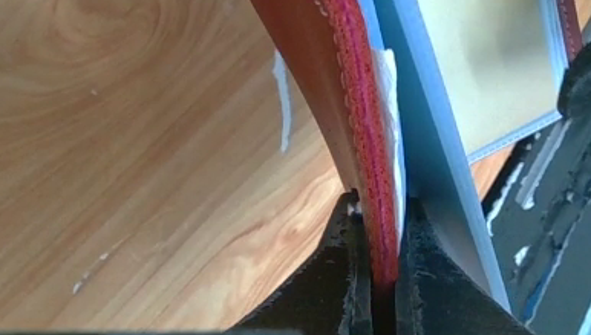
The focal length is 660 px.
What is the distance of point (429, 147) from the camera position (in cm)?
10.9

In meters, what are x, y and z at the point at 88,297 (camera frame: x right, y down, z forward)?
(-0.052, 0.033, 0.181)

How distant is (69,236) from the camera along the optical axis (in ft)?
0.58

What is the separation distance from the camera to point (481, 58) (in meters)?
0.17

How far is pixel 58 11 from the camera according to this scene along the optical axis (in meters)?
0.17

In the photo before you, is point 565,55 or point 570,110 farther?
point 565,55

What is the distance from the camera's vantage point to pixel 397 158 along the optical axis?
95 mm

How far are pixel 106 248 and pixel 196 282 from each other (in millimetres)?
31

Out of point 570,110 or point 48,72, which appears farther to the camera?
point 48,72

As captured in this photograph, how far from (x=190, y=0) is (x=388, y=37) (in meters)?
0.11

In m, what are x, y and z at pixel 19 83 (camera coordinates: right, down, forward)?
(-0.064, -0.020, 0.166)

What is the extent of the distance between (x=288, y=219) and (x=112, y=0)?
0.288 ft

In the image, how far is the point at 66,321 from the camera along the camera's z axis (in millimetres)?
178

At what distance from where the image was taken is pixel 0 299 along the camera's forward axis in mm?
168

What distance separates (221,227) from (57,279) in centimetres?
4.9

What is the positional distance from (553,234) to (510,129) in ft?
0.61

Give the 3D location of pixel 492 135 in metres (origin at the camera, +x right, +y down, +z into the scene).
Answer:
(0.056, -0.009, 0.181)

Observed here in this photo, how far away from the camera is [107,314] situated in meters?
0.18

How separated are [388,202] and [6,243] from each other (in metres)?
0.11

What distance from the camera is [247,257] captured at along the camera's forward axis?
214mm
